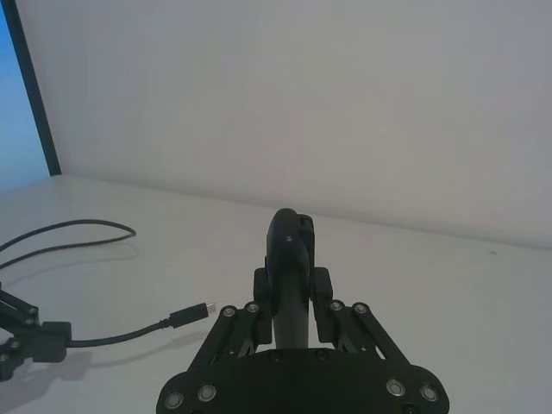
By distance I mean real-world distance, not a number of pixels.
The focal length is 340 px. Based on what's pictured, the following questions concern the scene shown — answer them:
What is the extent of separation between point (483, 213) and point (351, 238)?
0.240m

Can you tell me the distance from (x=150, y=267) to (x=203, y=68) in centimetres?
37.5

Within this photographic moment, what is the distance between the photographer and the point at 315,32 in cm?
54.3

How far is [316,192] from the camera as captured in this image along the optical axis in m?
0.670

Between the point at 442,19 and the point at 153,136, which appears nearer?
the point at 442,19

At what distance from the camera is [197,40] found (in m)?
0.606

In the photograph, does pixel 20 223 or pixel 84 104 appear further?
pixel 84 104

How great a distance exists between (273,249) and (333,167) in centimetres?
50.2

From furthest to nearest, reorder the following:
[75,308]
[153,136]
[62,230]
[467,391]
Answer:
[153,136] > [62,230] > [75,308] > [467,391]

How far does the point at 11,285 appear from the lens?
43.8cm

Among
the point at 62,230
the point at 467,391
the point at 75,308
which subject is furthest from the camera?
the point at 62,230

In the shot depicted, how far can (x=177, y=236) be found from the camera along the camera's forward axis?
0.564m

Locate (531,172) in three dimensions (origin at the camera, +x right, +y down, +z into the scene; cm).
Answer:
(40.6, -5.4, 53.7)

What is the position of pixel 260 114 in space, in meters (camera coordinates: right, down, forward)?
(-0.031, -0.173, 0.632)

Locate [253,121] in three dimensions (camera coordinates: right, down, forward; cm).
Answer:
(-4.7, -16.3, 64.3)

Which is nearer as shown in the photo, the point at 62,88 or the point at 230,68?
the point at 230,68

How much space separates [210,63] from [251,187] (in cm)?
25.1

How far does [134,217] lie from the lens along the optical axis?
621 millimetres

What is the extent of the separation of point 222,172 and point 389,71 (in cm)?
37.5

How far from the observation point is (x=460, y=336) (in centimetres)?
38.8

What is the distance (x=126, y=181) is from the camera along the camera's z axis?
810 mm

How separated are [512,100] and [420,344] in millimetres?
388

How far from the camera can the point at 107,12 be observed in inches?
25.00
